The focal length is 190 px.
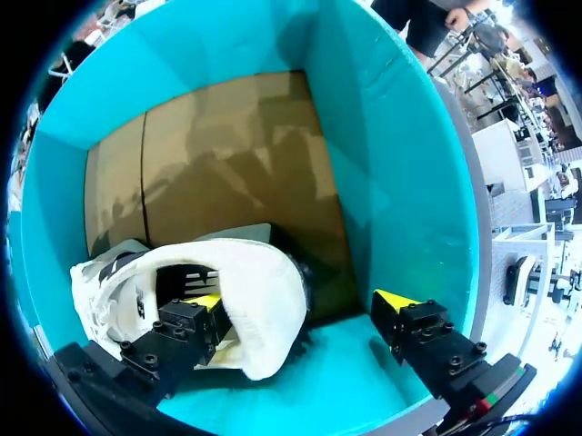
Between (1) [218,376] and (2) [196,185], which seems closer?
(1) [218,376]

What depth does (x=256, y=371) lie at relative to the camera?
6.5cm

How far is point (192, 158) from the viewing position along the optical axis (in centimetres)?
16.4

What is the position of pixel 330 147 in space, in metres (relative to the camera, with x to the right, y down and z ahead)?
(0.026, -0.073, 0.174)

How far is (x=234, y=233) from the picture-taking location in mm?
159

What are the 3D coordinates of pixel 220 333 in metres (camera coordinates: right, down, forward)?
(-0.045, 0.060, 0.084)

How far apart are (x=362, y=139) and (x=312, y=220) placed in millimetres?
89

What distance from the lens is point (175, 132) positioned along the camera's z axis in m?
0.159

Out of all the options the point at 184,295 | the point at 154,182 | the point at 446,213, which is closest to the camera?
the point at 446,213

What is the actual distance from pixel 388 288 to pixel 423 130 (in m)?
0.106

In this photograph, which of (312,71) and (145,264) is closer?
(145,264)

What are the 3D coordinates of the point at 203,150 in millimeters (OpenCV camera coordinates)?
(-102, -74, 165)

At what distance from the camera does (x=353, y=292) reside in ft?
0.604

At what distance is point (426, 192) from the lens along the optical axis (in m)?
0.075

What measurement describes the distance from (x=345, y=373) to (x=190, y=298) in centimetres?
12.5

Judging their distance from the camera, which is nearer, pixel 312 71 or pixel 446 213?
pixel 446 213

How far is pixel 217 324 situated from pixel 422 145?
0.434ft

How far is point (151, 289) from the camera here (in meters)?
0.080

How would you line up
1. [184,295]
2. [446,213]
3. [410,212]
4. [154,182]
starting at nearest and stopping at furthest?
1. [446,213]
2. [410,212]
3. [184,295]
4. [154,182]

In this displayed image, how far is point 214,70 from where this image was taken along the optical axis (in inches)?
5.59

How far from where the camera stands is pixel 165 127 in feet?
0.515

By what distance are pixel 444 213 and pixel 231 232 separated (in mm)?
157

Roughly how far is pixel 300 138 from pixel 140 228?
199 mm
